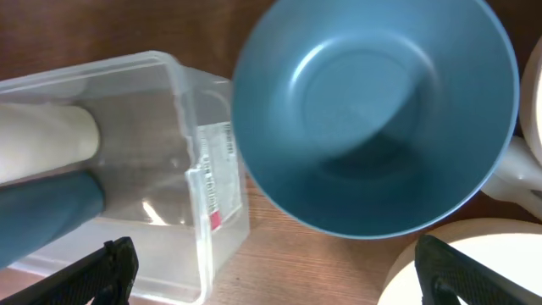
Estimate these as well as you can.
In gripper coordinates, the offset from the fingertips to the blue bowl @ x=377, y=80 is 0.087 m right, 0.031 m up and 0.154 m forward.
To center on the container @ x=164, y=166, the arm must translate left.
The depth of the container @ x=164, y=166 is 0.317 m.
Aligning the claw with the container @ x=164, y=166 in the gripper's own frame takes 0.122 m left and 0.076 m down.
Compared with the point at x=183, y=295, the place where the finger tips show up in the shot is higher.
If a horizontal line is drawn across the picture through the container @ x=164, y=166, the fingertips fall below it.
